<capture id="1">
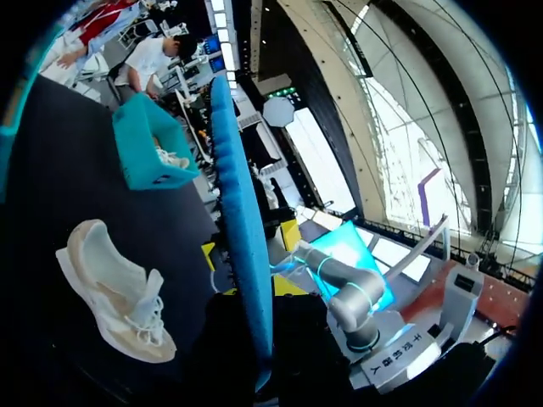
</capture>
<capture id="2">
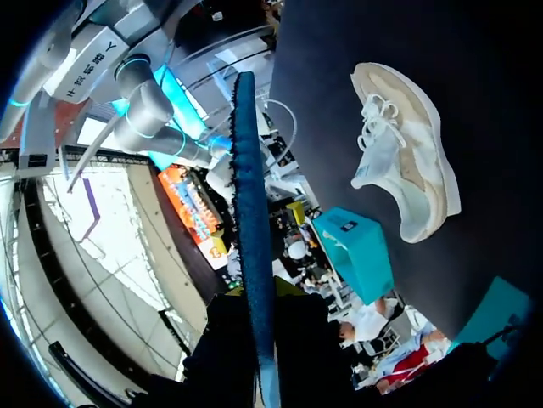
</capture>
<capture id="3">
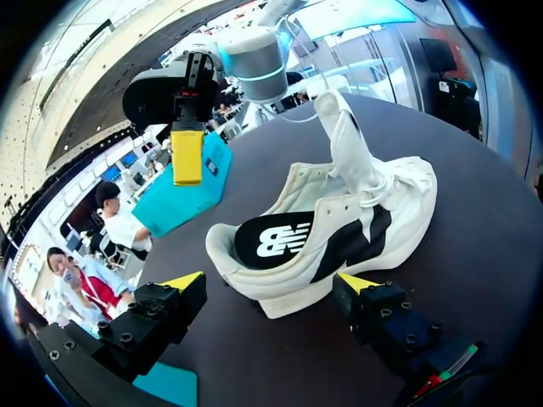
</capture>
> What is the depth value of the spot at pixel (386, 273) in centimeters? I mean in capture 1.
169.6
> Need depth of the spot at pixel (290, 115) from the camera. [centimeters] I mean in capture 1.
456.9
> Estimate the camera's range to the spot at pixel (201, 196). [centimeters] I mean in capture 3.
46.1
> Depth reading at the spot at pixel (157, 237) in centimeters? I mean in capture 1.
47.3
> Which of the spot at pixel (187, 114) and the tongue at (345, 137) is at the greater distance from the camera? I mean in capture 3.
spot at pixel (187, 114)
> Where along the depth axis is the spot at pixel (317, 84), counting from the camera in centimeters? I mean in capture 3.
141.6
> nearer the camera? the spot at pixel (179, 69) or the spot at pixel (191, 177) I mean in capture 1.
spot at pixel (191, 177)
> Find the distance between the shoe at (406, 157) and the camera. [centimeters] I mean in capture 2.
16.4
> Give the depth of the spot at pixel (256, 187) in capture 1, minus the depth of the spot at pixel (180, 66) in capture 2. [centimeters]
-109.9
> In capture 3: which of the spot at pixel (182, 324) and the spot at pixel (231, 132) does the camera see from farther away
spot at pixel (231, 132)
